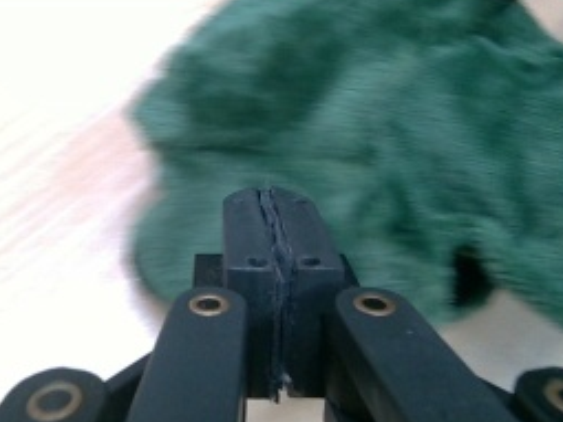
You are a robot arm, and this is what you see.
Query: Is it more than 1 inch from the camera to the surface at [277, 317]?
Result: yes
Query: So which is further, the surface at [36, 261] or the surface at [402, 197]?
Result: the surface at [36, 261]
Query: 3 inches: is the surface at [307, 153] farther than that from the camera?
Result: yes
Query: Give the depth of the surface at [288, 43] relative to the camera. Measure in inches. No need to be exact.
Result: 6 inches
